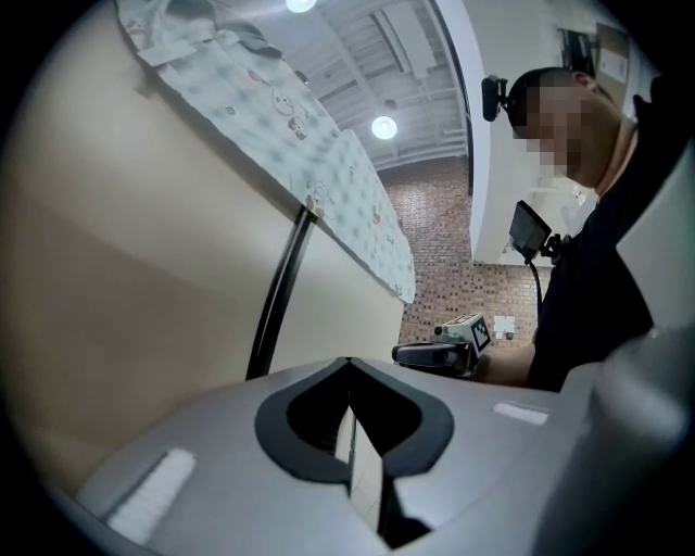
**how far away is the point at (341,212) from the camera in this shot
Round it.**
41 cm.

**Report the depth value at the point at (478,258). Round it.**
207 cm.

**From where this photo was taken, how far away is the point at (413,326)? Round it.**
235 cm.

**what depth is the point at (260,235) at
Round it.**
25 cm.

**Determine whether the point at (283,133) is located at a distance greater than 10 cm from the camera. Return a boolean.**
True

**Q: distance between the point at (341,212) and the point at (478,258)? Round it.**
259 cm.

